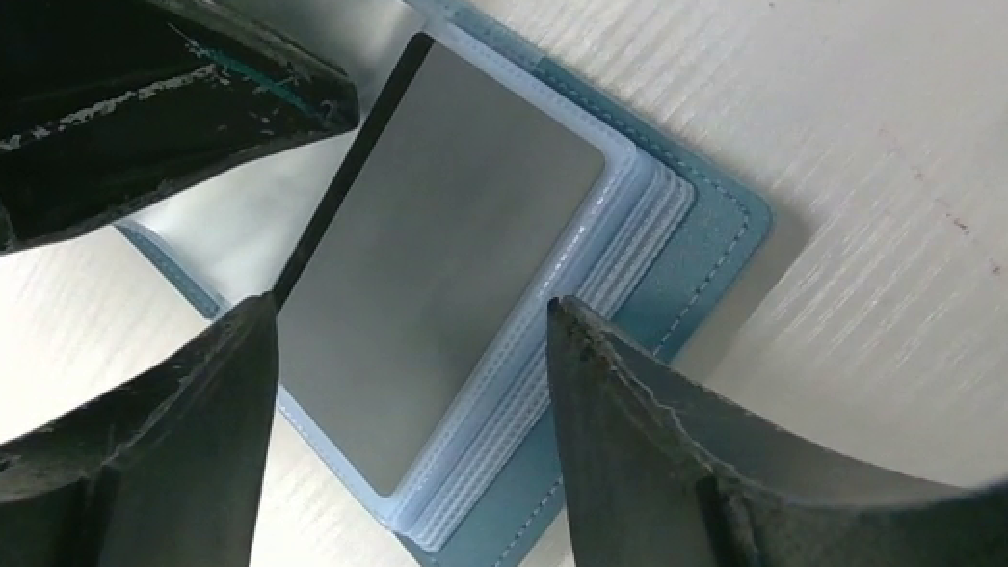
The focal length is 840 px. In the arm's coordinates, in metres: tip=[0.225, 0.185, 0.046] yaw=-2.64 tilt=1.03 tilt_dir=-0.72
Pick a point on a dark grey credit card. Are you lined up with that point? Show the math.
Dark grey credit card: at (444, 253)
Where the gripper would land if lowered vertically: (473, 303)
Gap right in the image ~ -0.007 m
Gap up in the image ~ 0.010 m
Image right, in the arm's axes = (cos(yaw), sin(yaw)) = (cos(-2.64), sin(-2.64)) = (-0.877, -0.481)
Image up, in the arm's axes = (-sin(yaw), cos(yaw)) = (0.481, -0.877)
Move = gap right * image right + gap up * image up = -0.007 * (-0.877, -0.481) + 0.010 * (0.481, -0.877) = (0.011, -0.005) m
New position = tip + move = (0.225, 0.185) + (0.011, -0.005) = (0.236, 0.180) m
Distance to move = sqrt(0.011**2 + (-0.005)**2) = 0.012 m
Lined up (within 0.02 m)? 0.012 < 0.02, so yes
